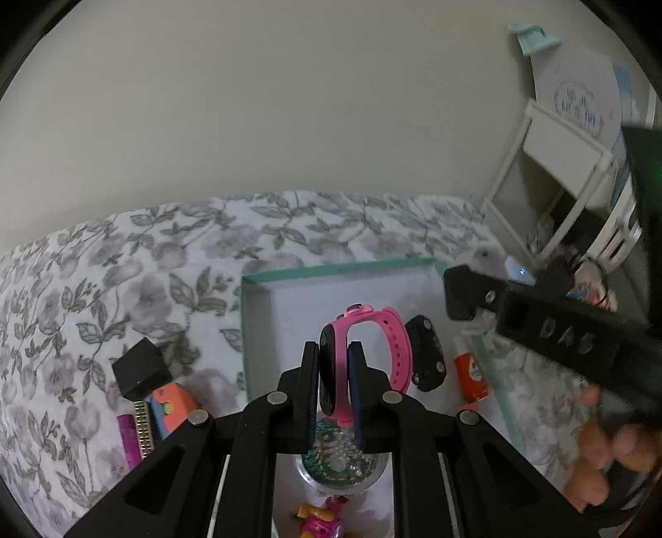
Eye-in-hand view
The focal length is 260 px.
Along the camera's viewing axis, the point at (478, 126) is 13.9 inches out.
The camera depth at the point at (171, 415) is 6.2 inches.
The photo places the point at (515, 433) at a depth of 7.5 inches.
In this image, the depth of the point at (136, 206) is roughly 13.2 inches.
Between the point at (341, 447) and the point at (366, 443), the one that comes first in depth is the point at (366, 443).
